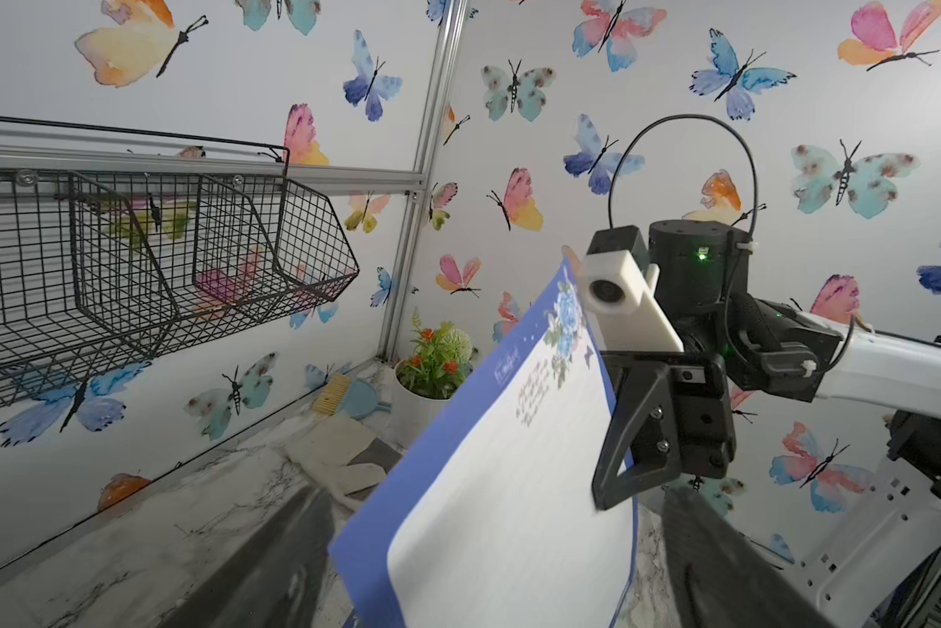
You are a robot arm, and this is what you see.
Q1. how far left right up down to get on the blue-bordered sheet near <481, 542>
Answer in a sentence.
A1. Aiming the tool tip at the blue-bordered sheet near <481, 542> without moving forward requires 0.1 inches to the left and 1.5 inches down.

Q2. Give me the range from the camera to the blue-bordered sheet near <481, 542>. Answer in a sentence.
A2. The blue-bordered sheet near <481, 542> appears at a camera distance of 4.9 inches.

